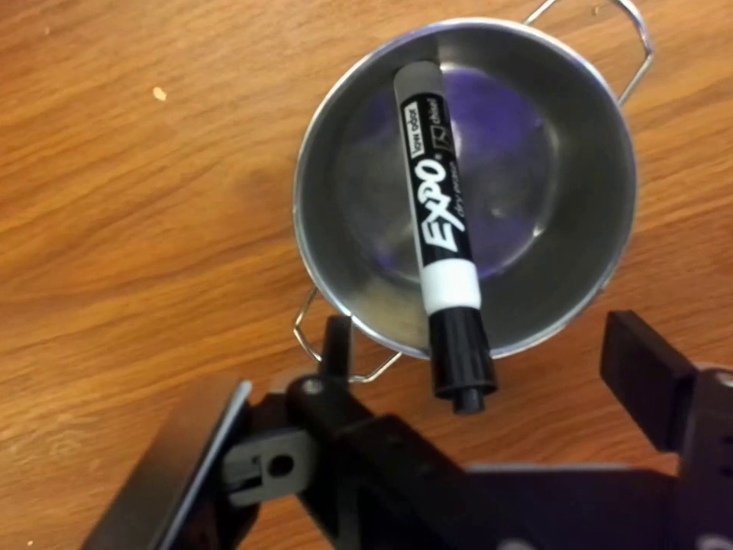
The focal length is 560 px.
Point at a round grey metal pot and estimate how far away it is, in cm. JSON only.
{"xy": [588, 184], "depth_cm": 19.4}
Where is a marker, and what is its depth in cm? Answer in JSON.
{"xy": [441, 206], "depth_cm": 17.5}
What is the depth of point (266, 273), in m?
0.243
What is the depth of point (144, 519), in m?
0.083
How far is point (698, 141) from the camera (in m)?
0.219
